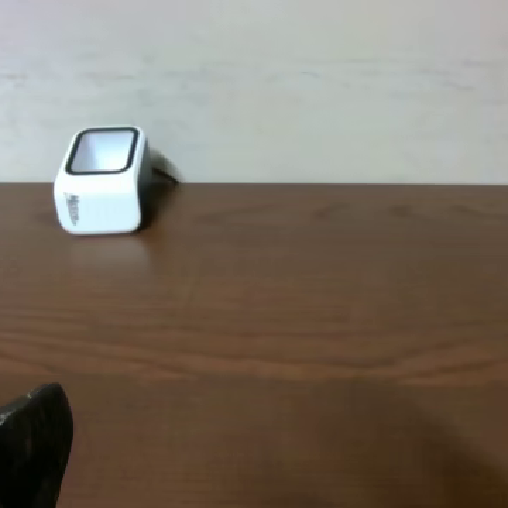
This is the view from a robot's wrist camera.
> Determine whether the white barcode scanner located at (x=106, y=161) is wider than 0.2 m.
no
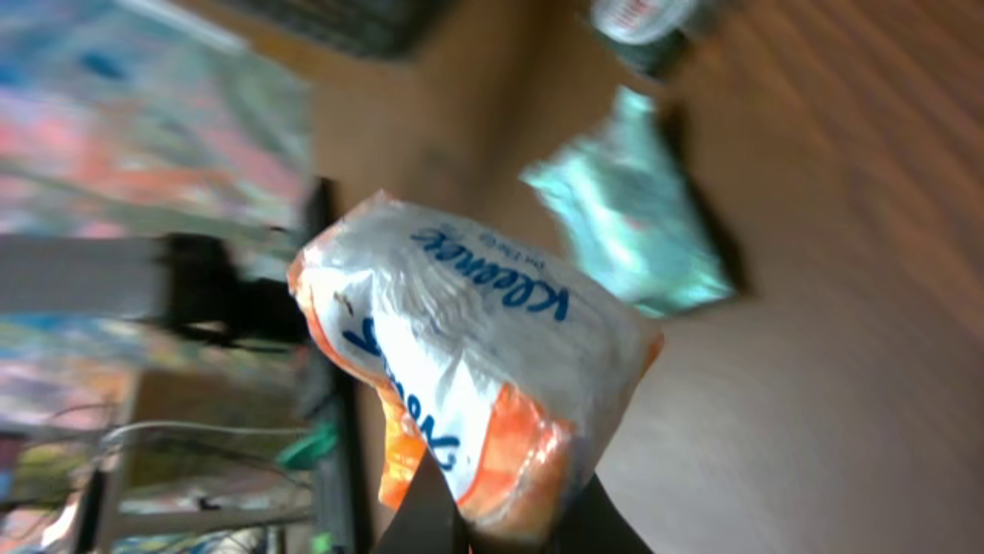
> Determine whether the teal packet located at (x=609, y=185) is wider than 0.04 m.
yes
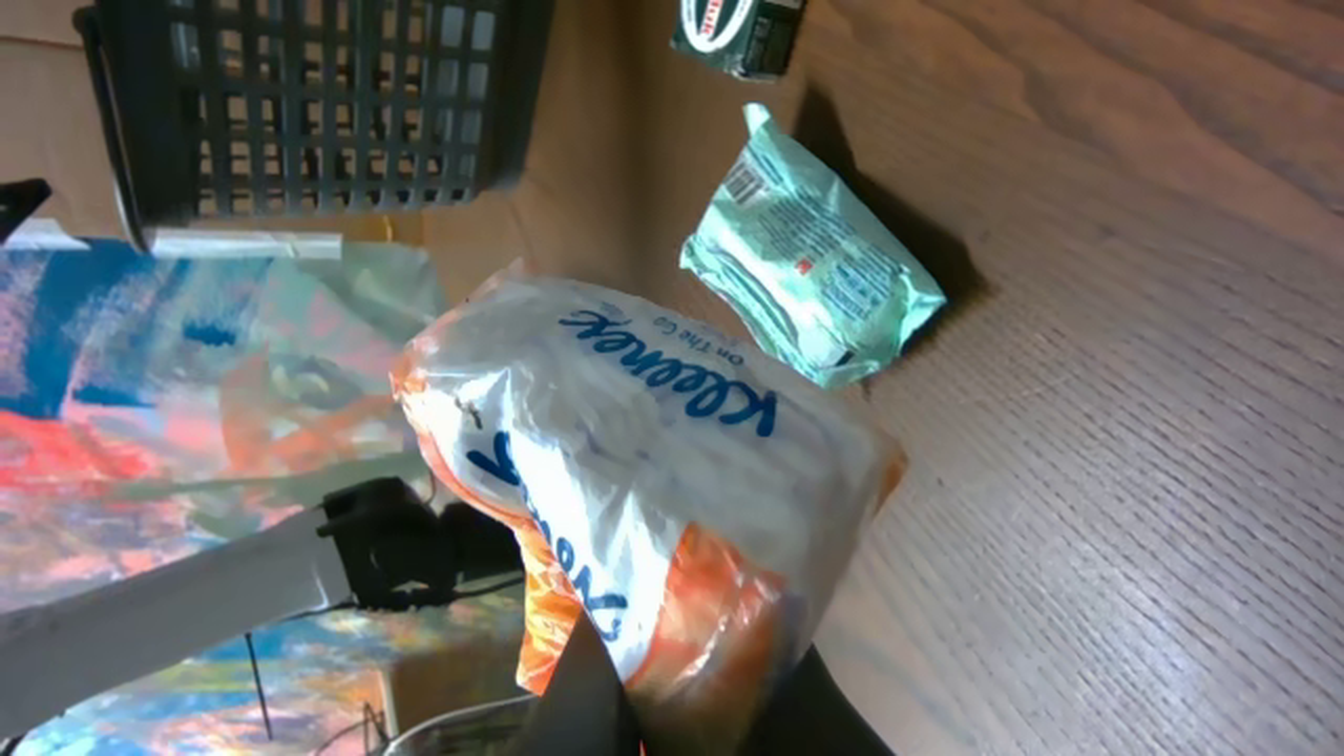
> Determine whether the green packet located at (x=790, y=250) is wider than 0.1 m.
no
